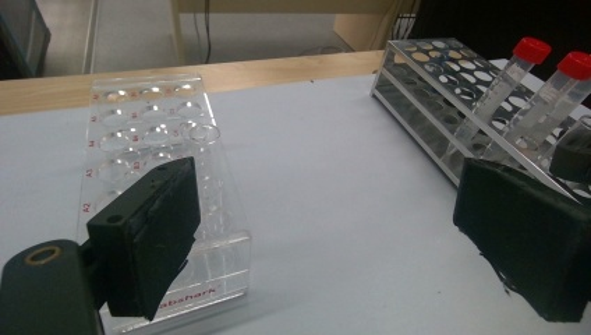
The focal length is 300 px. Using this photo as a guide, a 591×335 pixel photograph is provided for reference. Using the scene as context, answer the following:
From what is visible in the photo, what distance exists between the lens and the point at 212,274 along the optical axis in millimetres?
168

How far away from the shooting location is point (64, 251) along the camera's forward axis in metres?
0.060

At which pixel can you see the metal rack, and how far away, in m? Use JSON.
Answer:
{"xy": [434, 77], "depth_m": 0.300}

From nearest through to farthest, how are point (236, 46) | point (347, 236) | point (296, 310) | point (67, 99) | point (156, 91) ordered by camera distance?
point (296, 310) < point (156, 91) < point (347, 236) < point (67, 99) < point (236, 46)

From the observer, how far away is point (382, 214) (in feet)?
0.870

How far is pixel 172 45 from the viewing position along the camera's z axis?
1.805 meters

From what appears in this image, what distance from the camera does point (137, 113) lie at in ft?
0.676

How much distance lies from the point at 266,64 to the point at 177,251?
41.4 cm

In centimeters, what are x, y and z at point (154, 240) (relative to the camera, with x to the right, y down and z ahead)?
(-3.2, 1.7, 6.9)

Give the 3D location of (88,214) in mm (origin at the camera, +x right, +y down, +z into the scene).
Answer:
(-101, 23, 146)

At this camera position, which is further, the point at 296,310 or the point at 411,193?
the point at 411,193

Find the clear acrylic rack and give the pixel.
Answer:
[154, 140]

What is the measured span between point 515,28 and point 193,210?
1.378m

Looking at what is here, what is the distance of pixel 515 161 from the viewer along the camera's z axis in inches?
9.38

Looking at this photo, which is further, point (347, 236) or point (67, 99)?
point (67, 99)

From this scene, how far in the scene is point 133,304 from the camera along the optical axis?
0.214 ft

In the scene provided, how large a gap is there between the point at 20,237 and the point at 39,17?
1.800 metres

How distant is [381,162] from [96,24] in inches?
87.78

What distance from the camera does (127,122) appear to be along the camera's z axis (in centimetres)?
19.9
